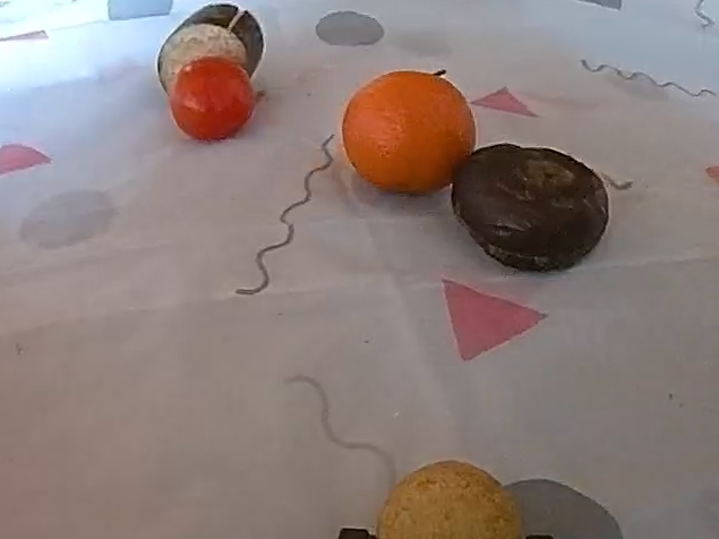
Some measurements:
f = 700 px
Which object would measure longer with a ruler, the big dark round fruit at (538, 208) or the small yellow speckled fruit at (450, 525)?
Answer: the big dark round fruit
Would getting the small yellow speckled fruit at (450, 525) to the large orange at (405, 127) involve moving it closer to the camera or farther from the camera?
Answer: farther
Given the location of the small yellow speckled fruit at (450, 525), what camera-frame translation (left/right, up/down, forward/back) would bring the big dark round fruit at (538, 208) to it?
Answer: 2.4 cm left; 6.7 cm down; 7.1 cm back
